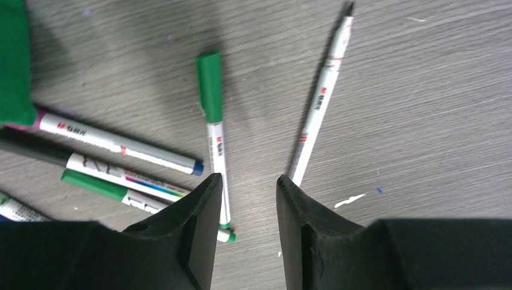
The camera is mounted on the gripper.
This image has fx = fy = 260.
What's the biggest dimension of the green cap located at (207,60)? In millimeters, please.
Approx. 41 mm

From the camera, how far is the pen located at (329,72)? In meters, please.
Approx. 0.16 m

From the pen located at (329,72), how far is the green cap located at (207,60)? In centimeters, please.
Approx. 7 cm

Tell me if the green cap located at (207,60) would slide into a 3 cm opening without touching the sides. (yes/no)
Yes

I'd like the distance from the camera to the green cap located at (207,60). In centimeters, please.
Approx. 14 cm

